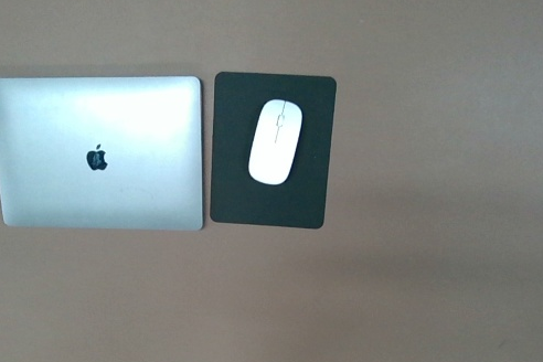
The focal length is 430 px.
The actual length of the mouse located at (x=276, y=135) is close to 11 cm.
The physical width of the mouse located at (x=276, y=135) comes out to 6 cm.
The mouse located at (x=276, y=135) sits 58 cm from the camera.
